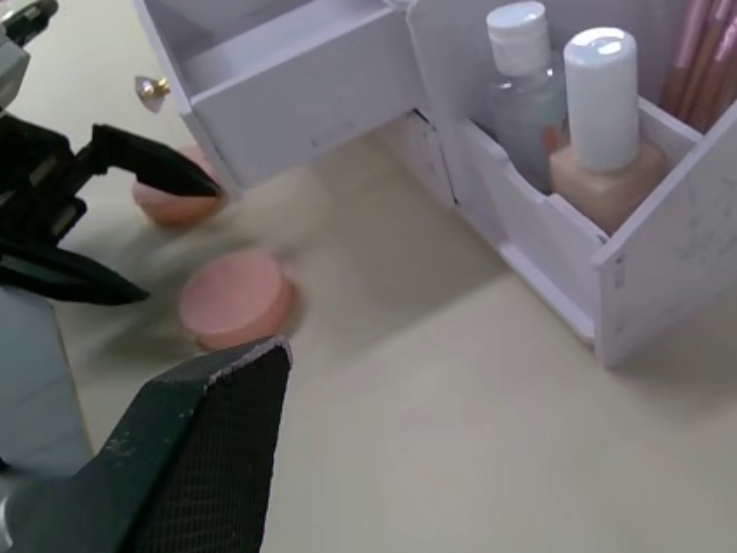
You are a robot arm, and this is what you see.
Question: Would turning the camera left swing it away from or toward the bottle at x=528, y=91?
Answer: away from

Question: Suppose a toy car drives from the bottle at x=528, y=91 straight to the photo's right side. Does it have to cross the middle of the photo?
Answer: no

